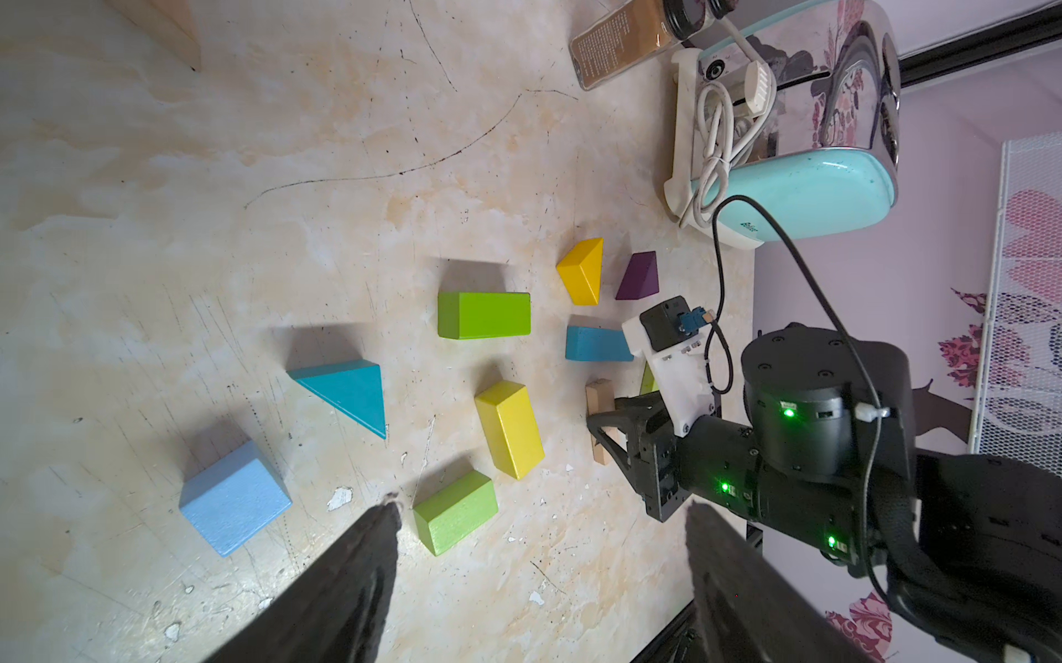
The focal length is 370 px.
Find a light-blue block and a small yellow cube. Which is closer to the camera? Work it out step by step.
Light-blue block: pixel (234, 498), depth ≈ 16.3 cm
Small yellow cube: pixel (503, 404), depth ≈ 26.1 cm
Compare the depths: 16.3 < 26.1
Closer: light-blue block
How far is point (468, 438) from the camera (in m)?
0.276
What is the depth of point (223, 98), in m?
0.180
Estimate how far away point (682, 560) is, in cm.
50.6
